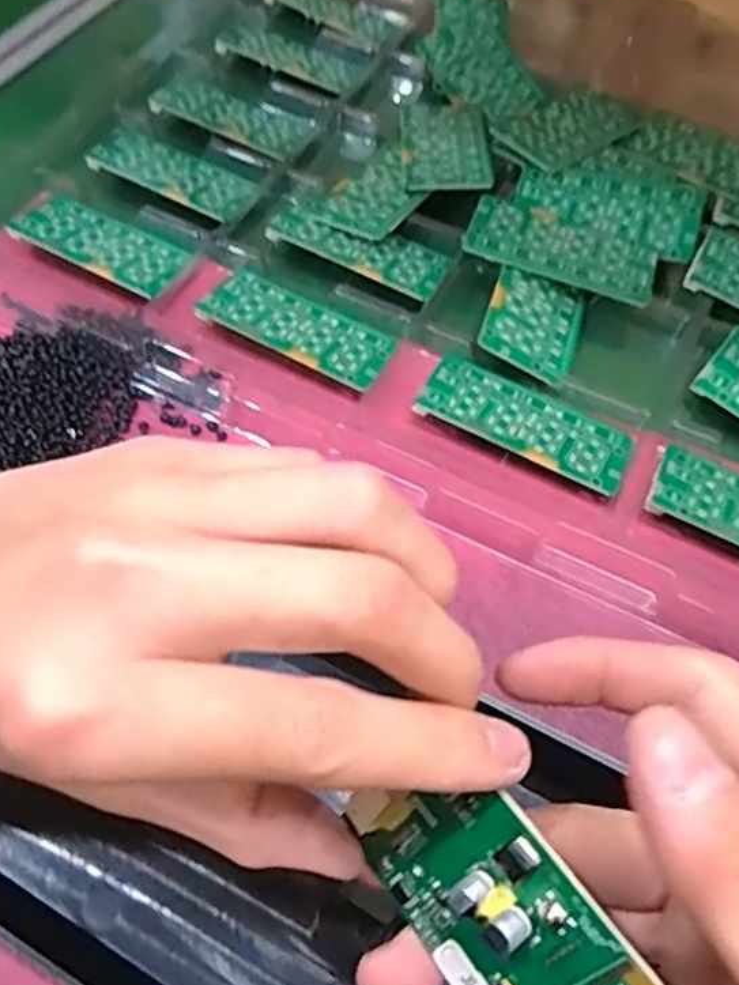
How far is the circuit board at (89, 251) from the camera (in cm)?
41.7
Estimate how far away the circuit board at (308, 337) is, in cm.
38.8
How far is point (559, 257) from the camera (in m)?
0.405
